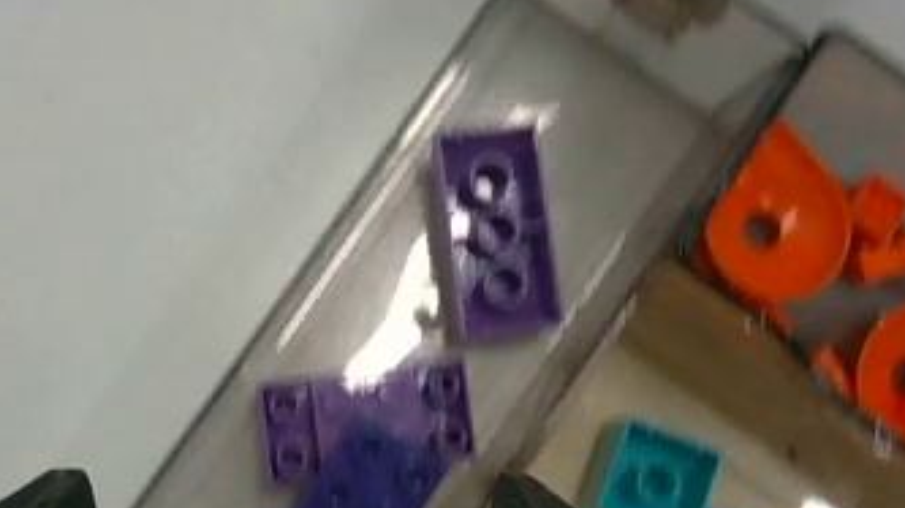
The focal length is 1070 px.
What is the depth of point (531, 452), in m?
0.325
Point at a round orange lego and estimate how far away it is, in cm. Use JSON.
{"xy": [775, 234], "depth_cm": 33.7}
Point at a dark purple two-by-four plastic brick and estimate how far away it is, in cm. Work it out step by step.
Location: (419, 403)
Opposite edges: (266, 435), (467, 407)
Apparent span = sqrt((467 - 266)^2 + (435 - 407)^2) = 203 px
Physical span: about 6.1 cm
Distance = focal length * physical span / apparent span = 1070 * 6.1 / 203 = 32.2 cm
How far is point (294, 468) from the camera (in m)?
0.318
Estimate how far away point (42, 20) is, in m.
0.344
